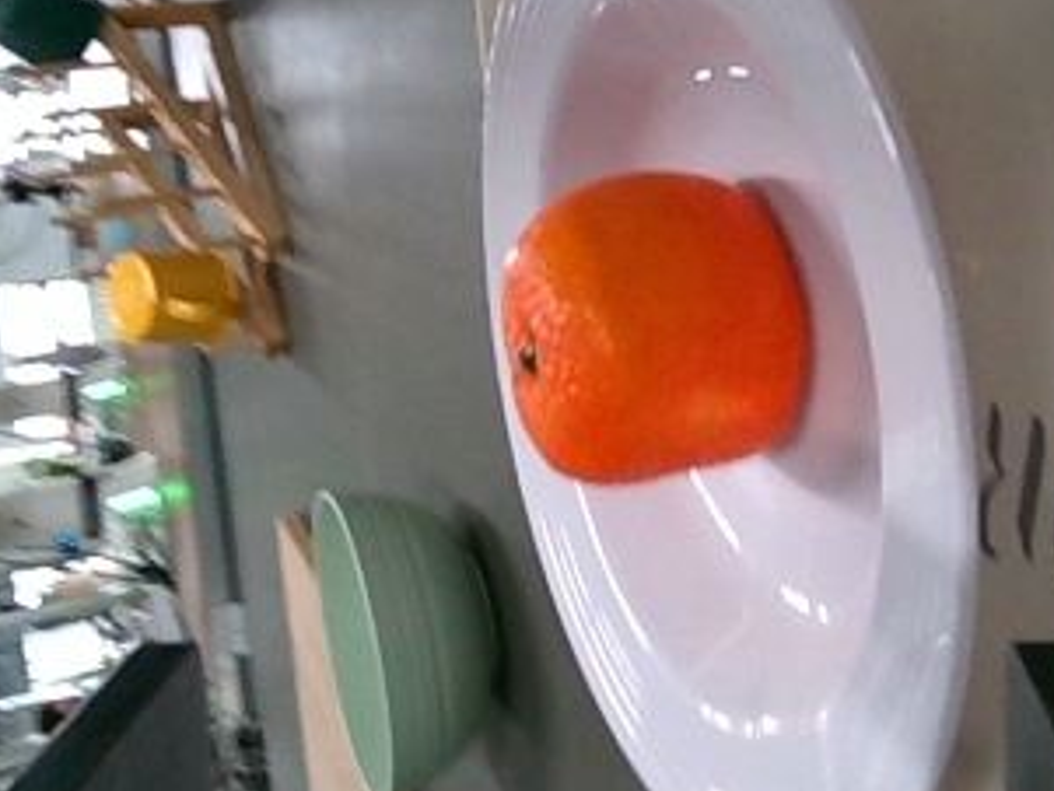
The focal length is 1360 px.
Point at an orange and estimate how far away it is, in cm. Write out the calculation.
Position in the image: (653, 302)
Edge pixels: (508, 352), (800, 293)
Span in the image = √((800 - 508)² + (352 - 293)²) = 298 px
Real span ≈ 6.3 cm
Depth = focal length × real span / span in the image = 1360 × 6.3 / 298 = 28.8 cm
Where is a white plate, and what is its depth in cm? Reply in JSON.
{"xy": [765, 610], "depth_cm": 33.2}
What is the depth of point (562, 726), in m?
0.510
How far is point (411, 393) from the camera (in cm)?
66.3
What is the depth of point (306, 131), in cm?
82.4
